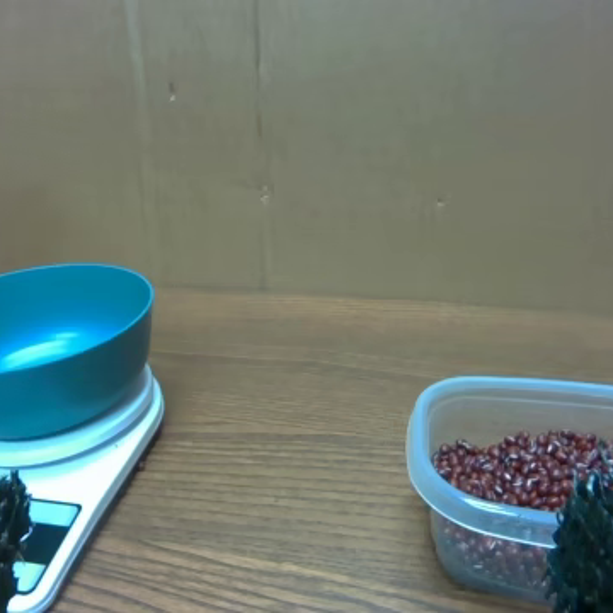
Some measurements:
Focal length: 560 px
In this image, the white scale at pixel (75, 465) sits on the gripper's left.
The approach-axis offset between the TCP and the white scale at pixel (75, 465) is 20.3 centimeters.
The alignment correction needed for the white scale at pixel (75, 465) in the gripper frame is 14.2 centimeters to the left and 16.8 centimeters down.
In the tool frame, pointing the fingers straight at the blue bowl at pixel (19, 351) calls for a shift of 22.4 centimeters to the left and 14.6 centimeters down.
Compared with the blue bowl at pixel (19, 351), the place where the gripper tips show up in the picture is lower.
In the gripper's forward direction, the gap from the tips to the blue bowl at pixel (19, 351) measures 31.1 centimeters.
